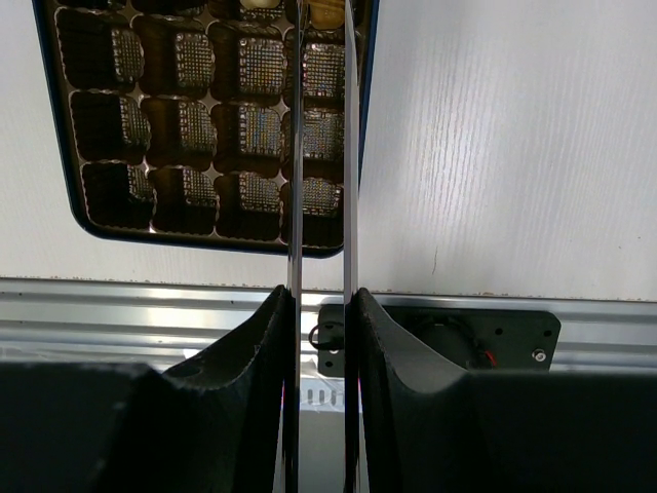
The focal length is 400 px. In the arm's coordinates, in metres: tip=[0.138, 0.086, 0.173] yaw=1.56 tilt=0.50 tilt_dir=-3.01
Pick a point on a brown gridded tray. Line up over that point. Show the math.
Brown gridded tray: at (171, 91)
Going straight down, the gripper lands at: (342, 192)
Offset right in the picture ≈ -0.111 m
Offset up in the picture ≈ 0.069 m
Picture right, in the arm's axes = (cos(yaw), sin(yaw)) = (cos(1.56), sin(1.56)) = (0.011, 1.000)
Picture up, in the arm's axes = (-sin(yaw), cos(yaw)) = (-1.000, 0.011)
Move = offset right × picture right + offset up × picture up = -0.111 × (0.011, 1.000) + 0.069 × (-1.000, 0.011) = (-0.070, -0.110) m
New position = tip + move = (0.138, 0.086) + (-0.070, -0.110) = (0.068, -0.024) m
Distance to move = √((-0.070)² + (-0.110)²) = 0.130 m
Already lined up (within 0.02 m)? 0.130 ≥ 0.02, so no
